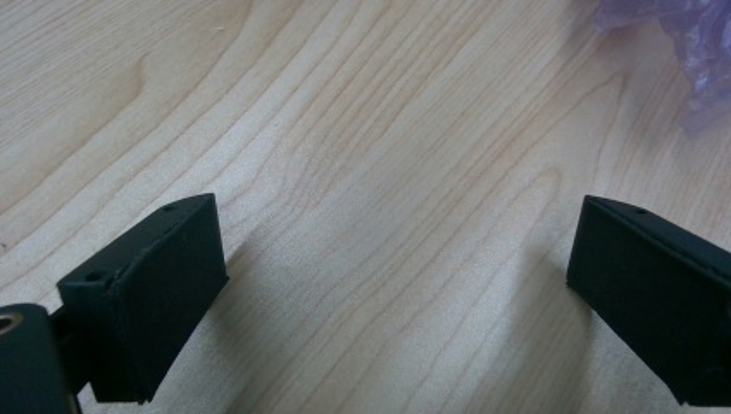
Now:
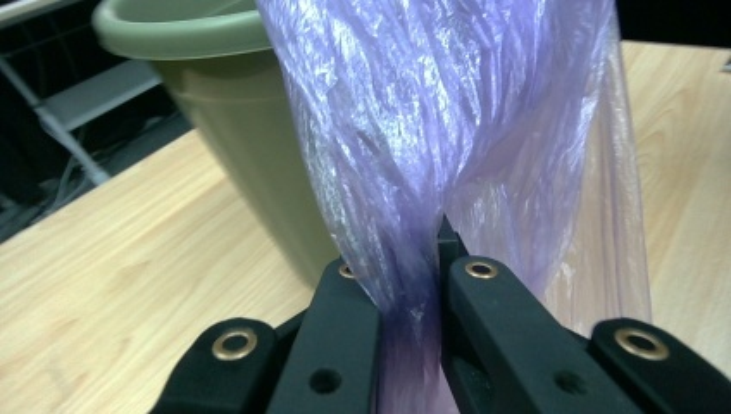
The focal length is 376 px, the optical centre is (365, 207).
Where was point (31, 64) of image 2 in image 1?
out of view
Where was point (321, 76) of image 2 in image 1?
out of view
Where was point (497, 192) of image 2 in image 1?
out of view
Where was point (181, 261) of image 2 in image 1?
out of view
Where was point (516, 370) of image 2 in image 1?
on the gripper
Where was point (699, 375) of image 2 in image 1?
on the gripper
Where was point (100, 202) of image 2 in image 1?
out of view
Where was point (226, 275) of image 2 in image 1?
out of view
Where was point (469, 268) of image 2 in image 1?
on the gripper
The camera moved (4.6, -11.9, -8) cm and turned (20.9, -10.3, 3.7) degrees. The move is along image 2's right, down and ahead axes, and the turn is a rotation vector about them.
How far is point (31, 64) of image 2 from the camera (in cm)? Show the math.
Same point in image 1: out of view, so can't triangulate
Depth by eye ≈ 152.8 cm
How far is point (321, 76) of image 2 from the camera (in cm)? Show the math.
Same point in image 1: out of view, so can't triangulate
Depth by eye ≈ 9.3 cm
